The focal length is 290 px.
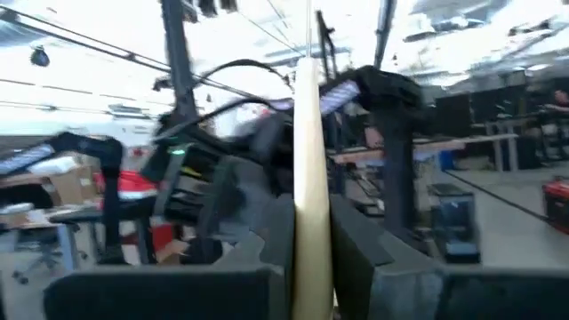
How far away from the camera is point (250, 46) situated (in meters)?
4.099

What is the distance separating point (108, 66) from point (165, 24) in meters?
4.446

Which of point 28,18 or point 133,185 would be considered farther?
point 28,18

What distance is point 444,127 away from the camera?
4.268 metres

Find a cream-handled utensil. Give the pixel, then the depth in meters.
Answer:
(308, 178), 0.094 meters

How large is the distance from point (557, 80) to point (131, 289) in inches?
213.72

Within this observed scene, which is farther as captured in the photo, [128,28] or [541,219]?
[128,28]

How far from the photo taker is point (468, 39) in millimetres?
4150

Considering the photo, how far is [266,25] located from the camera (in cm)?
399.1

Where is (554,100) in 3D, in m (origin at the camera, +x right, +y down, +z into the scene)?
(3.666, -0.776, 3.865)

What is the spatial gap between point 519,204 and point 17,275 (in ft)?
17.148

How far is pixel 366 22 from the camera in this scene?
13.026 ft

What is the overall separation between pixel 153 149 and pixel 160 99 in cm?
498.3

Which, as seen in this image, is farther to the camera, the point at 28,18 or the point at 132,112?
the point at 132,112

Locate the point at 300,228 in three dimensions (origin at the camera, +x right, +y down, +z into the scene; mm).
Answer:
(5, 21, 85)

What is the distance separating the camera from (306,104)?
111mm

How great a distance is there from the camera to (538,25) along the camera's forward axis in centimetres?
389.0

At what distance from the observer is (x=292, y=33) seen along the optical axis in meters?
4.146
